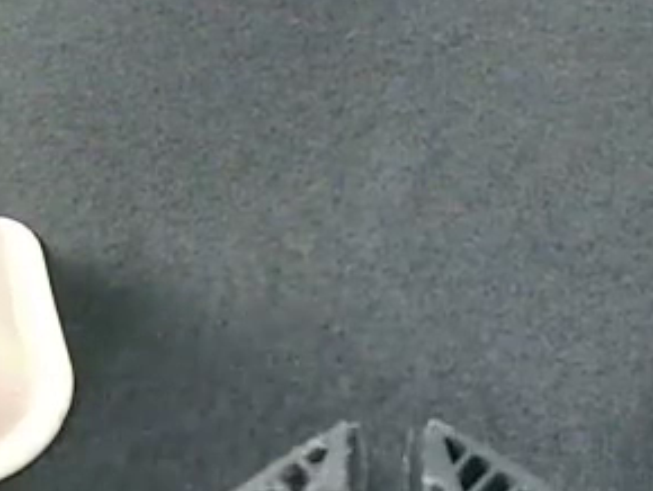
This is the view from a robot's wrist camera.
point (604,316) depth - 18.5 cm
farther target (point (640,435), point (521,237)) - point (521,237)
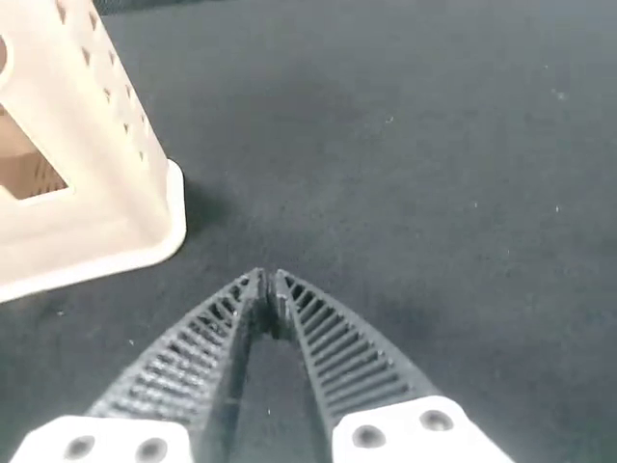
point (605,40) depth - 26.7 cm
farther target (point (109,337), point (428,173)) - point (428,173)
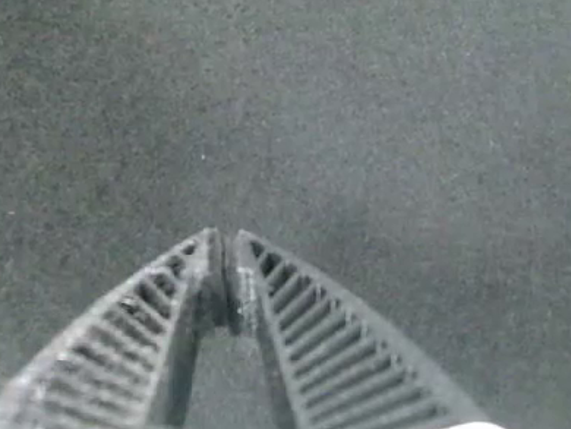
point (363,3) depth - 19.3 cm
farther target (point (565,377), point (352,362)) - point (565,377)
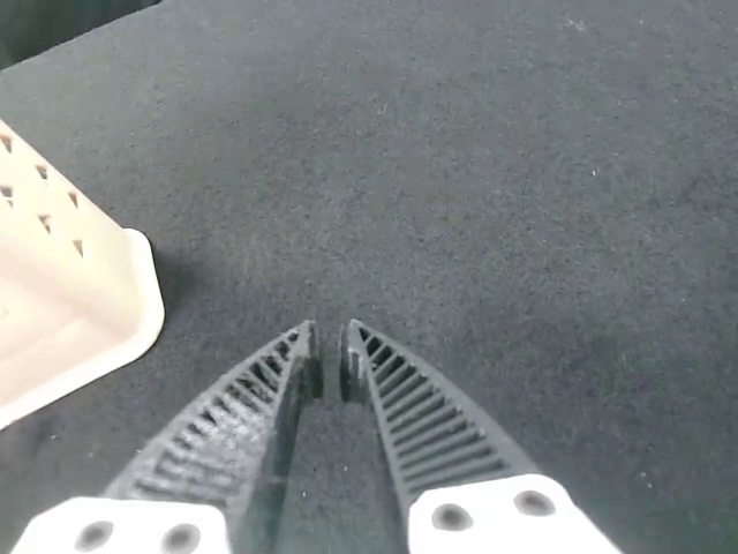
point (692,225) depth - 17.6 cm
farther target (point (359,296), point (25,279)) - point (359,296)
